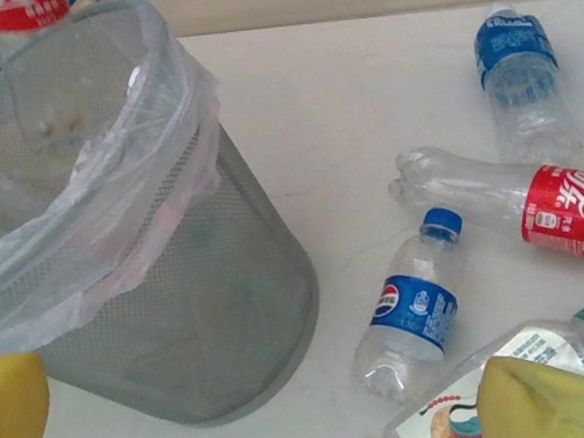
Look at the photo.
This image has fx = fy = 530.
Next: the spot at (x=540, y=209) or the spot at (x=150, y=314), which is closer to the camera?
spot at (x=150, y=314)
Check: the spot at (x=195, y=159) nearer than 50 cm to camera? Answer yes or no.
Yes
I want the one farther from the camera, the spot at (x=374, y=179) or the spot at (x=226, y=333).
spot at (x=374, y=179)
